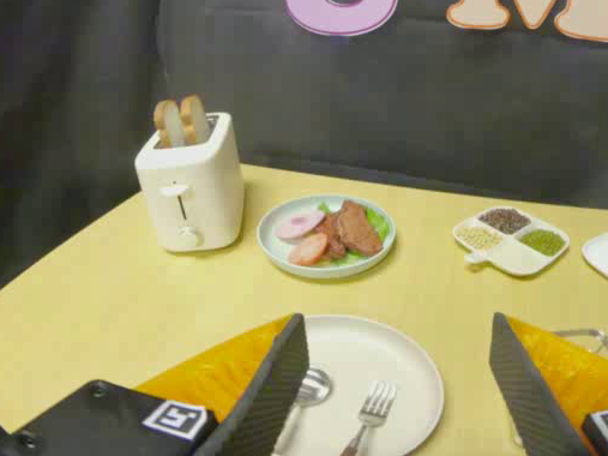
Operator: I'd like the distance from the camera to pixel 241,407. A rough figure will do.
Robot: Close to 4 inches.
Operator: Of the two, pixel 378,429 and pixel 281,184, which is closest to the camera?
Robot: Pixel 378,429 is nearer the lens.
Operator: Find the depth of pixel 384,415. A rough figure will do.
Robot: Its depth is about 13 inches.
